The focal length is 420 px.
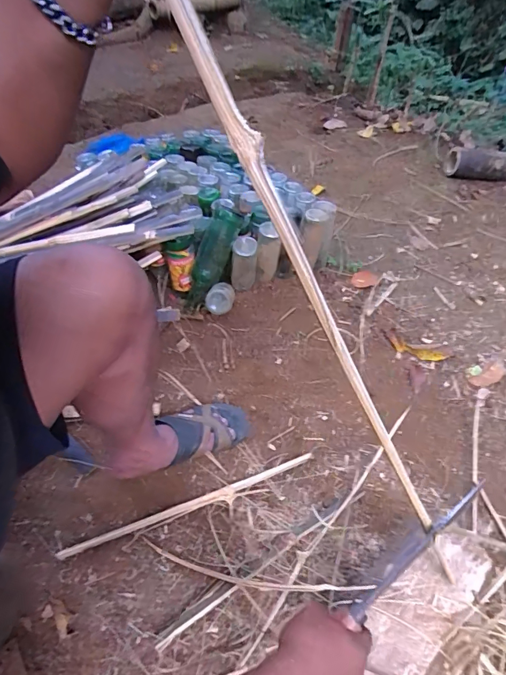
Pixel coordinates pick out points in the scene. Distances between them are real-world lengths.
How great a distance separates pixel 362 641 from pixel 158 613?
362 mm

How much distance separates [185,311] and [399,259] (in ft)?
2.22

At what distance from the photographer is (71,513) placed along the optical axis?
2.480ft

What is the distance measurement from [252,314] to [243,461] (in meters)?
0.38

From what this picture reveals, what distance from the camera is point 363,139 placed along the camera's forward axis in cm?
186.8

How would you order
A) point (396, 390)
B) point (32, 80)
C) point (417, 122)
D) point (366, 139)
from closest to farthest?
point (32, 80) < point (396, 390) < point (366, 139) < point (417, 122)

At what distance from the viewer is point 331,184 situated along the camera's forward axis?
153.9 cm

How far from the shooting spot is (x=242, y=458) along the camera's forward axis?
82.5cm

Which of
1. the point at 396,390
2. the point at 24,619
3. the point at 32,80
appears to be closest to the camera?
the point at 32,80

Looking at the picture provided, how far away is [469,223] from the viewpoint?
1410mm

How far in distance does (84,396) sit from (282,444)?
427 millimetres

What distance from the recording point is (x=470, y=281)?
3.971 feet

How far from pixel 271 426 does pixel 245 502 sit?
163 millimetres

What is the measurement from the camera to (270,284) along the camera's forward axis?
1.10 metres

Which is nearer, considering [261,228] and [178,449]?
[178,449]

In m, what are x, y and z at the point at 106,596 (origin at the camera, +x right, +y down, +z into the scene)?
(-0.238, 0.421, 0.676)

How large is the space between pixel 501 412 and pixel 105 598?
0.85 meters

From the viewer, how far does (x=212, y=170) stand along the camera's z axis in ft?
3.89

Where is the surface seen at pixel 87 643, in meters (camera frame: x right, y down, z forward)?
(-0.252, 0.468, 0.635)

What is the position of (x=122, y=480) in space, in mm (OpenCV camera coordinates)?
(-252, 276, 802)

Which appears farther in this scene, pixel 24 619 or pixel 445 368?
pixel 445 368

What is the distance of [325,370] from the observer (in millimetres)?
955

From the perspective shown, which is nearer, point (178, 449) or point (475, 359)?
point (178, 449)
